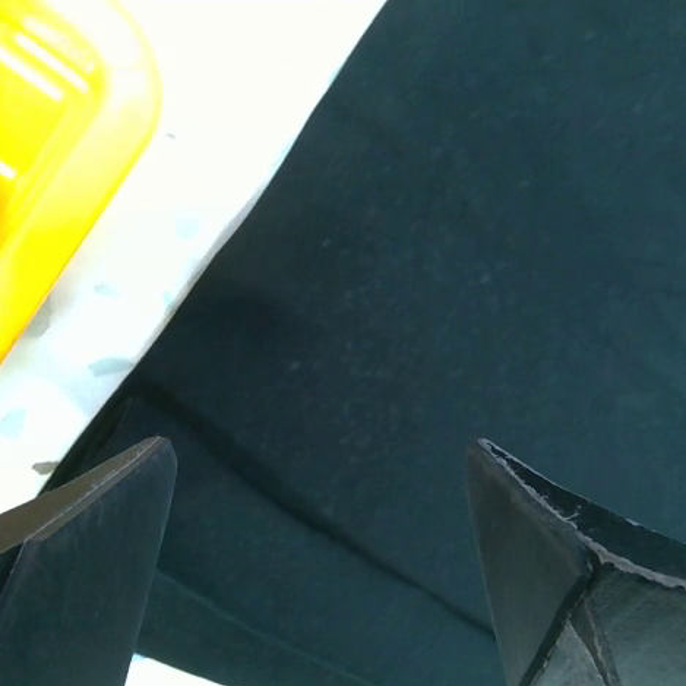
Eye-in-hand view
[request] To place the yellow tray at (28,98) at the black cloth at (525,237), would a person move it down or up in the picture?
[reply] Down
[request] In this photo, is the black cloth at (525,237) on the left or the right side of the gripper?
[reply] Right
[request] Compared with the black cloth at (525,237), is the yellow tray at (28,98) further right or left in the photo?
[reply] Left
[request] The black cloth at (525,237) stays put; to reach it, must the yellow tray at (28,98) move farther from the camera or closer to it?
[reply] Farther
